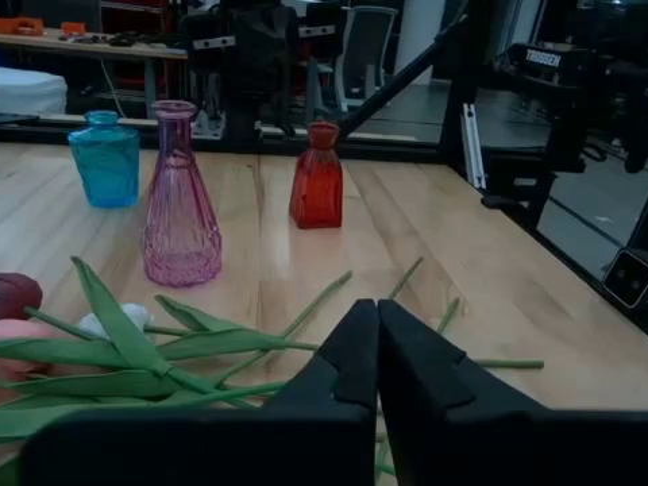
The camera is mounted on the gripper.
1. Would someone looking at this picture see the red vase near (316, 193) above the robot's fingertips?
yes
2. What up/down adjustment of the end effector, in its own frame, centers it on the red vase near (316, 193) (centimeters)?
down by 5.4
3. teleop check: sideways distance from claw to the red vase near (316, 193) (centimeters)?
left by 3.9
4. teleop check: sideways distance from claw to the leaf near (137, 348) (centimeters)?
left by 13.8
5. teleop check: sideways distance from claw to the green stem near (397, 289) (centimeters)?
right by 4.1
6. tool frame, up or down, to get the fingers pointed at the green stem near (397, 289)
down
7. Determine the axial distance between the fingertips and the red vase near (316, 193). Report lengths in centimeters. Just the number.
37.8
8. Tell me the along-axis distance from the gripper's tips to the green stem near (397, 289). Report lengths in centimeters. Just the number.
27.3
